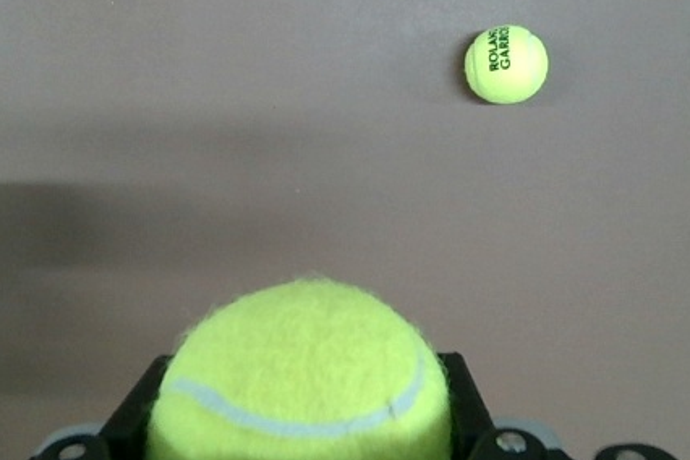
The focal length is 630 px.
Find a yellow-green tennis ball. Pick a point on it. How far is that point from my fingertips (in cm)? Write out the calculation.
Where the fingertips would meet: at (309, 378), depth: about 16.4 cm
Yellow-green tennis ball: at (302, 418), depth: about 10.8 cm
Forward = object depth - fingertip depth = 10.8 - 16.4 = -5.6 cm
Right of the fingertips: about 0.2 cm
Down from the fingertips: about -1.3 cm
Straight-line distance = sqrt(forward^2 + right^2 + down^2) = sqrt((-5.6)^2 + 0.2^2 + (-1.3)^2) = 5.8 cm
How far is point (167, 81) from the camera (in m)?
0.561
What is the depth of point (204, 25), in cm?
55.5
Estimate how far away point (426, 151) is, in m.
0.577
